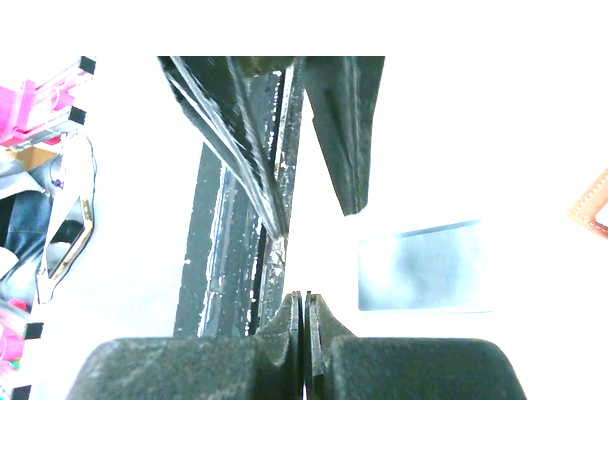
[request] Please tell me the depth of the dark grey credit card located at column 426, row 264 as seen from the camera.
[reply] 201mm
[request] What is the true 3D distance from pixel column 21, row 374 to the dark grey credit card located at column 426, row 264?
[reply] 778mm
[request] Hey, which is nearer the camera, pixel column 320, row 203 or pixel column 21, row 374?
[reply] Pixel column 320, row 203
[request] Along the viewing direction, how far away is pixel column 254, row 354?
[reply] 41mm
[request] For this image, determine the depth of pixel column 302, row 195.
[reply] 298mm
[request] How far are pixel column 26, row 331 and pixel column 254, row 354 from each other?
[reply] 739mm
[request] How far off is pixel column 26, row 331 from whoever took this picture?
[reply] 556mm
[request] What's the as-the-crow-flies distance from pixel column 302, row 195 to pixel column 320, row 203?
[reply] 24mm
